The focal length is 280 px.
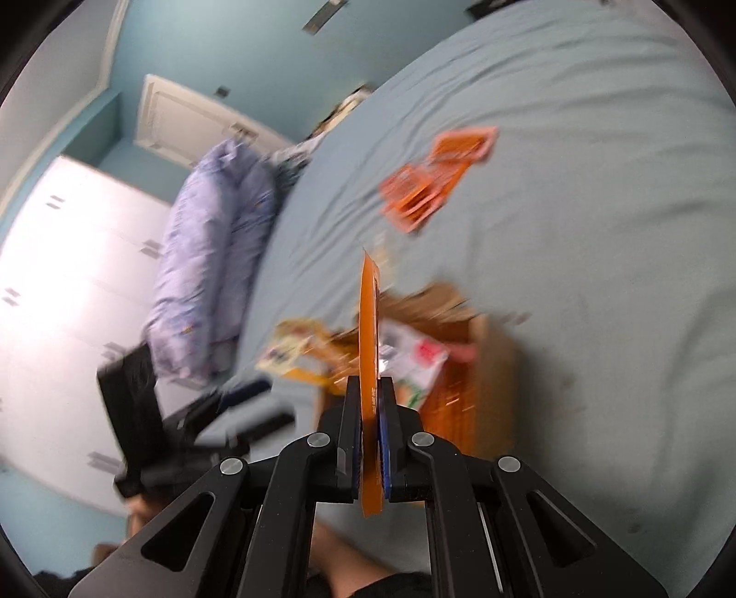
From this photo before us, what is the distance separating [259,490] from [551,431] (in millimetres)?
215

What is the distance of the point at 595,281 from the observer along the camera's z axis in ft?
0.613

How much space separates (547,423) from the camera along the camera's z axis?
18.4cm

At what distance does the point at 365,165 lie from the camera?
616 millimetres

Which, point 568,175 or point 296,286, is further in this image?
point 296,286

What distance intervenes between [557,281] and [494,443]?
15.3 cm

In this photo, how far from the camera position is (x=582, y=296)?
194 millimetres

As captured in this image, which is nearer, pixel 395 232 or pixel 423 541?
pixel 423 541

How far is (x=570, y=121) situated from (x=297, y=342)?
0.417m

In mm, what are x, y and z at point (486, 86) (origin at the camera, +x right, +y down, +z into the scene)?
(219, -422, 373)

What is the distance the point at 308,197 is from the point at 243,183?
0.300 metres

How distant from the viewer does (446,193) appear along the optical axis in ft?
1.207

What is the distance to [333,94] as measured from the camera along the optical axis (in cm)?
156.9

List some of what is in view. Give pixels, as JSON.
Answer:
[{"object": "flat orange packet", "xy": [368, 322]}]

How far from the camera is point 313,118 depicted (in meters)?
1.785

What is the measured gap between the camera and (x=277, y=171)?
107.4 cm

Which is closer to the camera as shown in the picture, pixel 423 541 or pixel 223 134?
pixel 423 541

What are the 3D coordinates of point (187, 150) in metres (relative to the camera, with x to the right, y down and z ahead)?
(-1.796, -1.616, 2.073)
